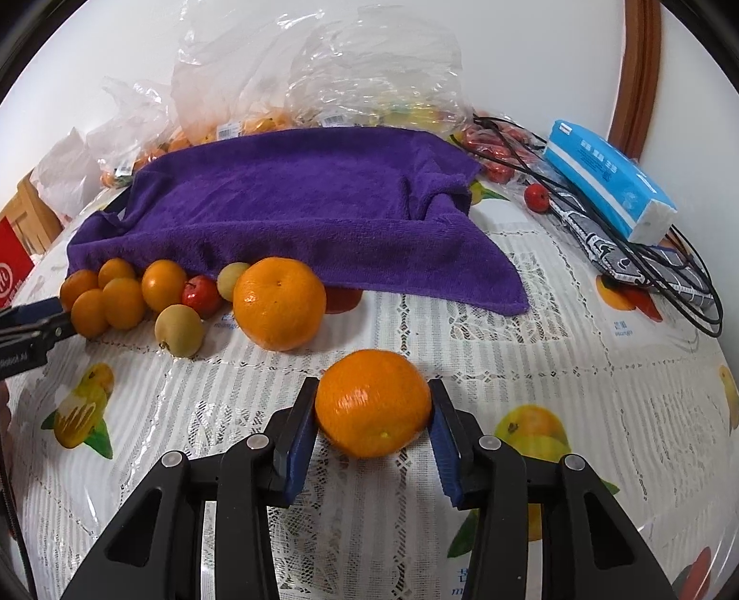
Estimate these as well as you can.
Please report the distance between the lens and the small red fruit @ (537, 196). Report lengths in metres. Looks like 0.23 metres.
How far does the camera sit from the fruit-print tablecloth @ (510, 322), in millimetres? It's roughly 150 millimetres from the lens.
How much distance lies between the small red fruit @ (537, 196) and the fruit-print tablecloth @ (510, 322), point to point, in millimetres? Estimated: 157 millimetres.
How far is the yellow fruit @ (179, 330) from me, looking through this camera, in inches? 5 inches, roughly.
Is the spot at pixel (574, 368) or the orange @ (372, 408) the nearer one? The orange @ (372, 408) is closer.
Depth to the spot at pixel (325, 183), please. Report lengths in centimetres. It's roughly 25 centimetres from the lens.
